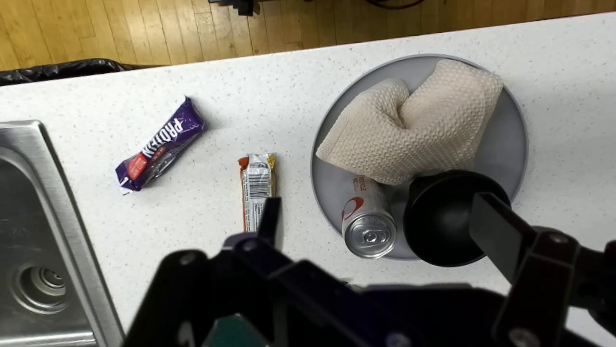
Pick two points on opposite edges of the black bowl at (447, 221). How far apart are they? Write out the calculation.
Physical size ≈ 11.9 cm
Opposite edges: (427, 262), (471, 171)
Size in the image = √((471 − 427)² + (262 − 171)²) = 101 px
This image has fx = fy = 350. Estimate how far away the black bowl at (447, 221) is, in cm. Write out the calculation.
Distance from the camera = focal length × physical size ÷ size in the image = 350 × 11.9 ÷ 101 = 41.2 cm
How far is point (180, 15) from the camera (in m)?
1.178
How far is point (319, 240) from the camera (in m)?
0.485
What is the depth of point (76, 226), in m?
0.475
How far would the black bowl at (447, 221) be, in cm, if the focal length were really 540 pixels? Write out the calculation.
Distance from the camera = focal length × physical size ÷ size in the image = 540 × 11.9 ÷ 101 = 63.6 cm
